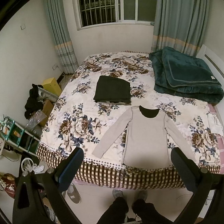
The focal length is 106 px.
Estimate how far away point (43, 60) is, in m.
1.240
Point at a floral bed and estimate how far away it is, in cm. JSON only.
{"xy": [77, 126], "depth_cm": 77.2}
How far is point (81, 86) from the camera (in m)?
1.015
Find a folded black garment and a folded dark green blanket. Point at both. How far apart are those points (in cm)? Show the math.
Folded black garment: pixel (112, 90), depth: about 80.1 cm
Folded dark green blanket: pixel (186, 77), depth: about 75.2 cm
Gap across the image: about 63.8 cm
Depth gap = 80.1 - 75.2 = 4.9 cm
Straight-line distance = sqrt(gap across the image^2 + depth gap^2) = sqrt(63.8^2 + 4.9^2) = 64.0 cm
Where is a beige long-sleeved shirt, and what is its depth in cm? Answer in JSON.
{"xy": [146, 136], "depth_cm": 71.1}
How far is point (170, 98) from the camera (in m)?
0.910
